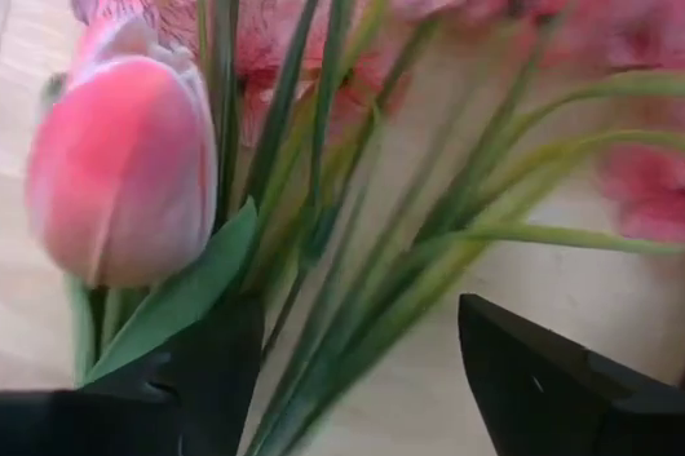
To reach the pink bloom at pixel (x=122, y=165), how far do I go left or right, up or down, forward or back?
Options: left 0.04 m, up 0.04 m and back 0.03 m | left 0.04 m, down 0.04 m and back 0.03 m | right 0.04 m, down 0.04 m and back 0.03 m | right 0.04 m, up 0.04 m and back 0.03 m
left 0.04 m, up 0.04 m and back 0.03 m
